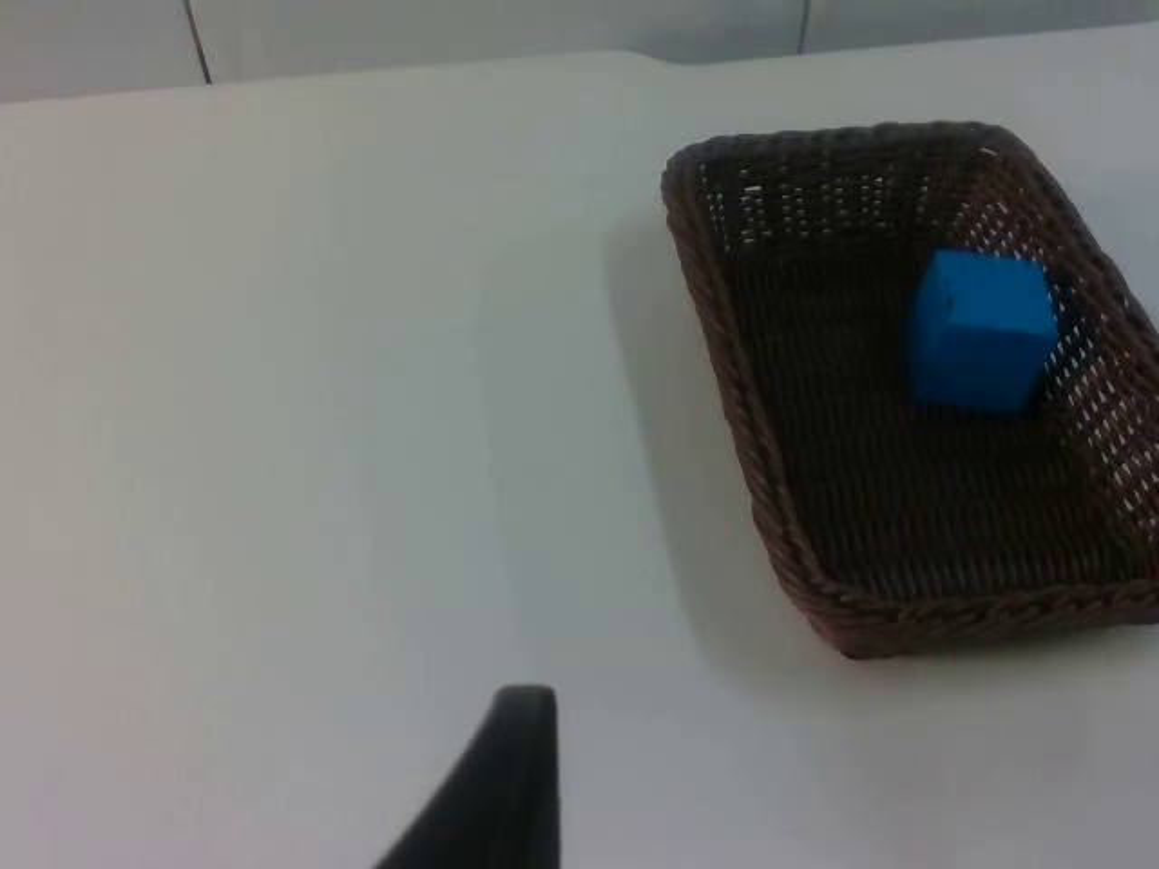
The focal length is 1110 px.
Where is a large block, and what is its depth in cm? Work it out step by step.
Location: (978, 330)
Opposite edges: (971, 410), (994, 256)
Size in the image = √((994 - 971)² + (410 - 256)²) = 156 px
Real size ≈ 7.1 cm
Distance from the camera = focal length · real size / size in the image = 1110 · 7.1 / 156 = 50.5 cm
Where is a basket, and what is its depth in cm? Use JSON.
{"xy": [725, 388], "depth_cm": 45.6}
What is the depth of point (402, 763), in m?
0.418
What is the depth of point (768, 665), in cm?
44.7
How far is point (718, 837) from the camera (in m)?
0.402
